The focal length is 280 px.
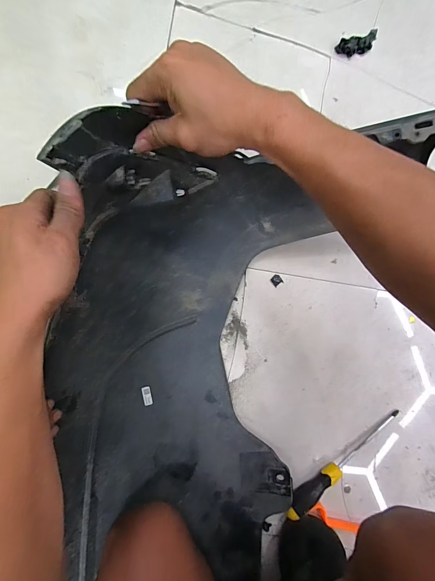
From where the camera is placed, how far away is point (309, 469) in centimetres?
47.6

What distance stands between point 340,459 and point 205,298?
364mm

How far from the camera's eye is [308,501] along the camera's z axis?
0.46m

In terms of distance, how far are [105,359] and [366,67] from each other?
0.68 metres

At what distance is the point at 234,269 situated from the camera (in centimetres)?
46.1

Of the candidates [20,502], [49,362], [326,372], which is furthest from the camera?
[326,372]

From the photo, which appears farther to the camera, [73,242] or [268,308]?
[268,308]

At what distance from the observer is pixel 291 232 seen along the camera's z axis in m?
0.45

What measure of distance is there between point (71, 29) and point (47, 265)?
1.783 feet

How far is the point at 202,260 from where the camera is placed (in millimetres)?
455

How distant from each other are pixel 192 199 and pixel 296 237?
0.17 m

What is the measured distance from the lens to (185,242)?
0.44m

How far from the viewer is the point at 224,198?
42.6 centimetres

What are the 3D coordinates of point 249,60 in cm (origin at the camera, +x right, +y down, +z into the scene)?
(5.7, -41.3, 50.6)

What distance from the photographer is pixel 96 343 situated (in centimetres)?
40.0

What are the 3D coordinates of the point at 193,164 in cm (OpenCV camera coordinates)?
(-3.0, -15.4, 34.2)

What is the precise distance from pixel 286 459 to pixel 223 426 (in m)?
0.12

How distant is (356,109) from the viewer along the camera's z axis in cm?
51.6

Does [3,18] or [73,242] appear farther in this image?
[3,18]

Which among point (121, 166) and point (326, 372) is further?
point (326, 372)

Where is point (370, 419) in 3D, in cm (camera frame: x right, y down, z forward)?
(26.7, 22.5, 49.2)

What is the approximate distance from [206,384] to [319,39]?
644 mm

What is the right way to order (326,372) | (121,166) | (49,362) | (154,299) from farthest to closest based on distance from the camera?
(326,372) → (154,299) → (49,362) → (121,166)
